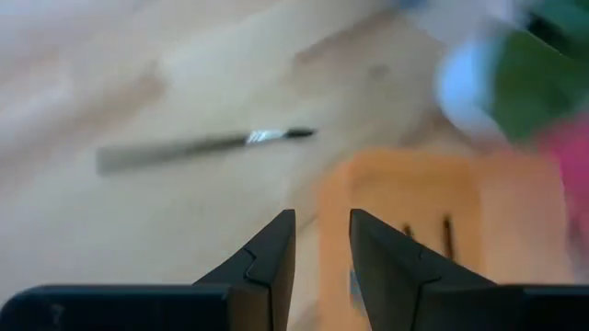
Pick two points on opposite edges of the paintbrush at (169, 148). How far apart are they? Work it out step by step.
Physical size ≈ 12.9 cm
Edges: (96, 162), (272, 129)
Size in pixels = √((272 - 96)² + (162 - 129)²) = 179 px
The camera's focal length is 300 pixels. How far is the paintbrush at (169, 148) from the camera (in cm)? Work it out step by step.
Distance from the camera = focal length · physical size / size in pixels = 300 · 12.9 / 179 = 21.6 cm
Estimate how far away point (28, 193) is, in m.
0.20
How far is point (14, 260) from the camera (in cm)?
19.3
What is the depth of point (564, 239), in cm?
30.3
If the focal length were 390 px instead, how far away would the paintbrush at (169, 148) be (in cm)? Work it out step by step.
Distance from the camera = focal length · physical size / size in pixels = 390 · 12.9 / 179 = 28.1 cm
